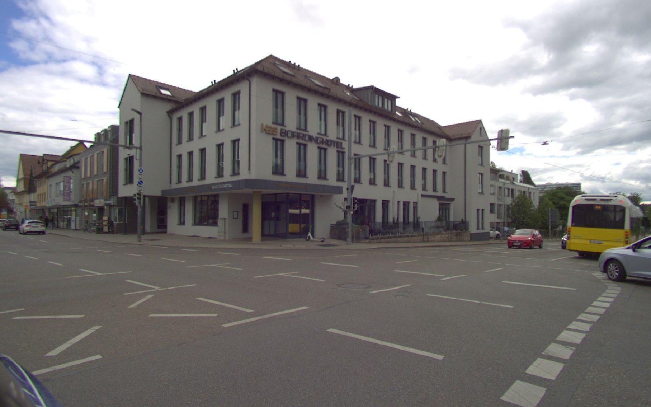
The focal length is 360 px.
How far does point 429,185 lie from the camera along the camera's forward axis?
38.6 meters

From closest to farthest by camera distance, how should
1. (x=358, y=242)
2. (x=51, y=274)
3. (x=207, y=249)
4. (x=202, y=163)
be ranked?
(x=51, y=274)
(x=207, y=249)
(x=358, y=242)
(x=202, y=163)

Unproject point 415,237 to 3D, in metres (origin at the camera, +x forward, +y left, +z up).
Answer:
(31.90, -7.91, -2.88)

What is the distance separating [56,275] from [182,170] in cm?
2056

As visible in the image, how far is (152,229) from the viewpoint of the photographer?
34023 millimetres

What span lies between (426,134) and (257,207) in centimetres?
2310

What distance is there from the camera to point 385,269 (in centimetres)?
1208

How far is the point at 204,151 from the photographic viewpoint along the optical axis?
2715 centimetres

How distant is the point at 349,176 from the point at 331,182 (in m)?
2.25

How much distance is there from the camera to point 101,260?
558 inches

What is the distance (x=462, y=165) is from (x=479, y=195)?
3.97 metres

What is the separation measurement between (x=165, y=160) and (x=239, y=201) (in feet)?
33.3

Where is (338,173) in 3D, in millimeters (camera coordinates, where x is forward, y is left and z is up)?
(28325, -1009, 2269)

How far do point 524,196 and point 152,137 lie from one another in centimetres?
5595

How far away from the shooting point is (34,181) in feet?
217

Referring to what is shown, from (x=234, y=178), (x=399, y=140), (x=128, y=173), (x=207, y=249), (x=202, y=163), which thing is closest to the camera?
(x=207, y=249)

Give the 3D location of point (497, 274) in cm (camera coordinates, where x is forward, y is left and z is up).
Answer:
(1123, -531, -212)

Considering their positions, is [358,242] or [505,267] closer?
[505,267]

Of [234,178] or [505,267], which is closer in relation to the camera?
[505,267]

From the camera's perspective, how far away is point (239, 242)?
81.9ft

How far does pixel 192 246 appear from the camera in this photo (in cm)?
2228

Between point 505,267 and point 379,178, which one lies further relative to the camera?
point 379,178

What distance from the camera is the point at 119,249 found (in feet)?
66.7
